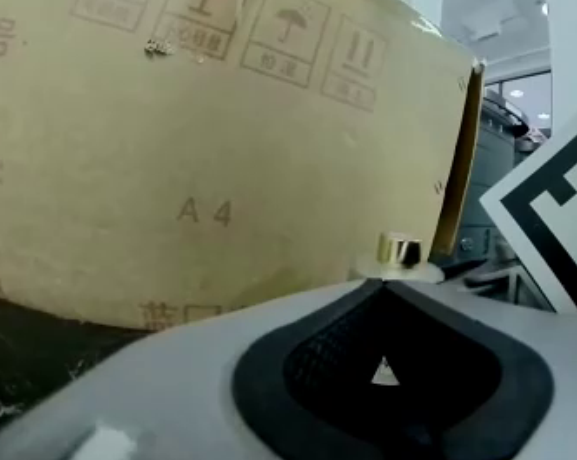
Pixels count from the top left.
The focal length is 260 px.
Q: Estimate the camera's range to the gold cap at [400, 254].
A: about 0.169m
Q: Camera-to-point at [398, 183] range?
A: about 0.227m
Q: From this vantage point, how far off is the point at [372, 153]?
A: about 0.206m
